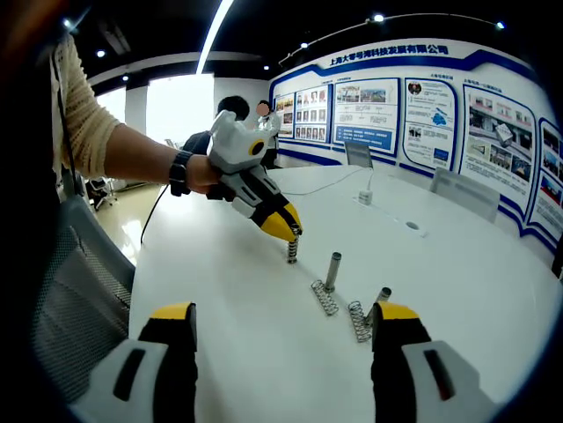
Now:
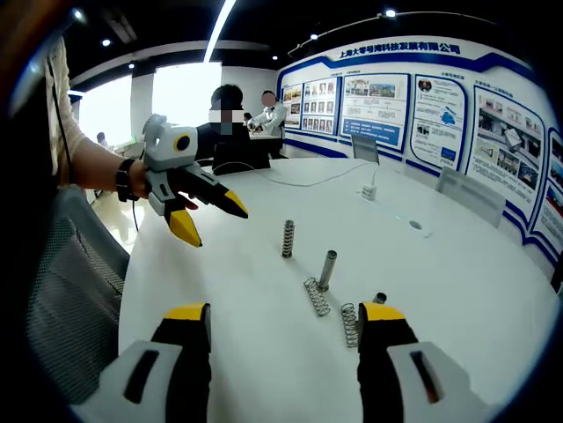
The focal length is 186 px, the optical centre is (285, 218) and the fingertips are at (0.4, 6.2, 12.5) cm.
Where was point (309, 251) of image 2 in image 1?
[313, 255]
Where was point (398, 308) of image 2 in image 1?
[409, 307]
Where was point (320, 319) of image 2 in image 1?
[328, 318]
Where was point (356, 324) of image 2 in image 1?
[365, 321]
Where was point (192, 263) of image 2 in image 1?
[199, 271]
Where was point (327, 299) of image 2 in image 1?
[334, 299]
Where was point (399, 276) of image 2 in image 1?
[400, 273]
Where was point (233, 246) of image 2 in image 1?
[239, 254]
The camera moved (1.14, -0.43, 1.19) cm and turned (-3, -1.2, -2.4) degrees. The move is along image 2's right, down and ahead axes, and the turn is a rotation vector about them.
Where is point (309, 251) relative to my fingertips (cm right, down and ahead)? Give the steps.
In image 1: (313, 255)
Lens distortion: small
Without the rotation = (313, 255) rotated by (3, 1.2, 2.4) degrees = (315, 246)
Disparity in x = 315 - 309 = 6 px, too small to triangulate
Depth ~ 28.6 cm
Right of the camera ~ 3.8 cm
Down from the camera ~ 5.2 cm
Offset = (right, down, depth) - fingertips = (3.8, 5.2, 28.6) - (0.4, 6.2, 12.5) = (3.4, -1.0, 16.1) cm
Between the fingers? no
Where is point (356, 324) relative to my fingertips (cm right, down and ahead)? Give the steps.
In image 1: (365, 321)
Lens distortion: large, but it has little effect on this depth
Without the rotation = (365, 321) rotated by (3, 1.2, 2.4) degrees = (363, 313)
Disparity in y = 313 - 324 = -11 px
Pixels from centre = 313 - 218 = 95 px
Depth = (focal length * move down - pixels from centre * move ahead) / disparity = (186 * (-0.43) - 95 * 1.19) / (-11) = (-79.98 - 113.05) / (-11) = -193.03 / (-11) = 17.5 cm
Right of the camera ~ 8.1 cm
Down from the camera ~ 12.1 cm
Offset = (right, down, depth) - fingertips = (8.1, 12.1, 17.5) - (0.4, 6.2, 12.5) = (7.7, 5.9, 5.0) cm
Between the fingers? no
